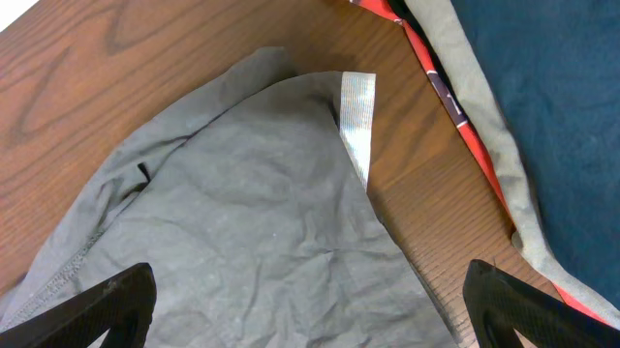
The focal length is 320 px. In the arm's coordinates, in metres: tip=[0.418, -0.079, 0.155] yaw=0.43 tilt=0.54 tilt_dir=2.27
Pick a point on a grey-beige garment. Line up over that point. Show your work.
Grey-beige garment: at (257, 233)
Going straight down, the gripper lands at: (340, 234)
Offset right in the image ≈ -0.070 m
Offset up in the image ≈ -0.001 m
Image right, in the arm's axes = (cos(yaw), sin(yaw)) = (cos(0.43), sin(0.43)) = (0.909, 0.417)
Image up, in the arm's axes = (-sin(yaw), cos(yaw)) = (-0.417, 0.909)
Move = offset right · image right + offset up · image up = -0.070 · (0.909, 0.417) + (-0.001) · (-0.417, 0.909) = (-0.063, -0.030) m
Target = tip + move = (0.418, -0.079) + (-0.063, -0.030) = (0.355, -0.109) m
Length of the move = √((-0.063)² + (-0.030)²) = 0.070 m
Lined up before the move (within 0.02 m)? 0.070 ≥ 0.02, so no
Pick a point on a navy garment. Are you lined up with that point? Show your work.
Navy garment: at (545, 43)
Going straight down, the gripper lands at: (340, 234)
Offset right in the image ≈ 0.130 m
Offset up in the image ≈ 0.122 m
Image right, in the arm's axes = (cos(yaw), sin(yaw)) = (cos(0.43), sin(0.43)) = (0.909, 0.417)
Image up, in the arm's axes = (-sin(yaw), cos(yaw)) = (-0.417, 0.909)
Move = offset right · image right + offset up · image up = 0.130 · (0.909, 0.417) + 0.122 · (-0.417, 0.909) = (0.067, 0.165) m
Target = tip + move = (0.418, -0.079) + (0.067, 0.165) = (0.485, 0.086) m
Length of the move = √(0.067² + 0.165²) = 0.178 m
Lined up (within 0.02 m)? 0.178 ≥ 0.02, so no
